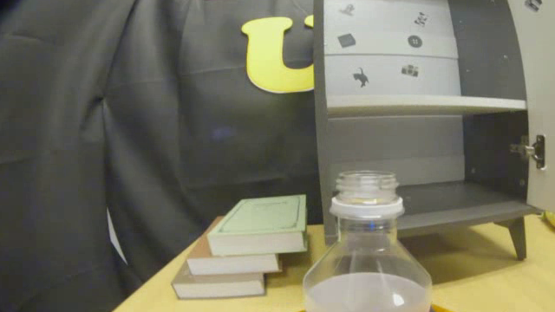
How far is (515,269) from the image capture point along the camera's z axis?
1.065 ft

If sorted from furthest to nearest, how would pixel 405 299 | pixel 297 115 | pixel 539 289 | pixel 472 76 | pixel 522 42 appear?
1. pixel 297 115
2. pixel 472 76
3. pixel 522 42
4. pixel 539 289
5. pixel 405 299

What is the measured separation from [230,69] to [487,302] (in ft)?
3.15

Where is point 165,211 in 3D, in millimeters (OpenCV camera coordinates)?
(-403, 200, 893)

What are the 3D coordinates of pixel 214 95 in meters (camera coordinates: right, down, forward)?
(-0.215, -0.219, 0.875)

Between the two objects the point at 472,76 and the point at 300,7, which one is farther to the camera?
the point at 300,7

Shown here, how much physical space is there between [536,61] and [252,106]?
0.76 m

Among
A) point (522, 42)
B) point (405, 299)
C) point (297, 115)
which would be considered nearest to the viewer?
point (405, 299)

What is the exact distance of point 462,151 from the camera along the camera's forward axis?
600 mm

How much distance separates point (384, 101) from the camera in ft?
1.21

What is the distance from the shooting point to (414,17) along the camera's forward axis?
0.61 meters

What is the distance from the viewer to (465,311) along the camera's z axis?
0.899 ft

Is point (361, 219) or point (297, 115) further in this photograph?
point (297, 115)

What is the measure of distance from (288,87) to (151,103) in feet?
1.59

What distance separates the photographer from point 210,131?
34.57 inches

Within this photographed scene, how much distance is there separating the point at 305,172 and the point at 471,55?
0.62 meters

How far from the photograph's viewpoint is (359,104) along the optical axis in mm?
374

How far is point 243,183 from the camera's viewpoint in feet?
2.89

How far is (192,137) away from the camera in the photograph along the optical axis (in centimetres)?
88.4

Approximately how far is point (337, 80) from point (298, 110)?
0.713ft

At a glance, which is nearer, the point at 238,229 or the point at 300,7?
the point at 238,229

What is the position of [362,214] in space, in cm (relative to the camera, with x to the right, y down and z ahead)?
(3.4, 2.7, 10.6)

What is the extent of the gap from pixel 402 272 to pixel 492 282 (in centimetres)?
42.2
